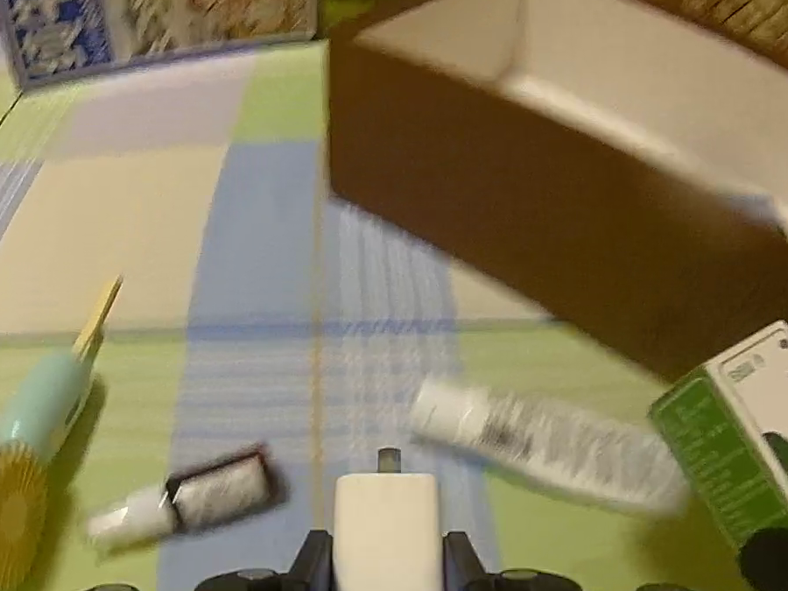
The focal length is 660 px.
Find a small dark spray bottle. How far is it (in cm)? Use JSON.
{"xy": [199, 502], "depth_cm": 25.7}
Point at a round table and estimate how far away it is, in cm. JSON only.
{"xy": [146, 182], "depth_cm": 40.6}
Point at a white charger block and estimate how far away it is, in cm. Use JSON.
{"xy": [387, 576], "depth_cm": 13.6}
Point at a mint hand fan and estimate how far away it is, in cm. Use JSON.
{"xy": [6, 480], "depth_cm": 22.5}
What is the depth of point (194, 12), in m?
0.47
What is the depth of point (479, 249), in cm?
35.3
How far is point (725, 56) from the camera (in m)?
0.39
